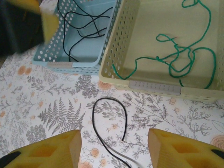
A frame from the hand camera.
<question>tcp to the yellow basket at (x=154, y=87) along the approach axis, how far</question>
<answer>around 4.6 inches</answer>
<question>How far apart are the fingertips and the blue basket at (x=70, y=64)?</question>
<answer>around 9.3 inches</answer>
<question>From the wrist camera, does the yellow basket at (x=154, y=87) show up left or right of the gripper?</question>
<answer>right</answer>
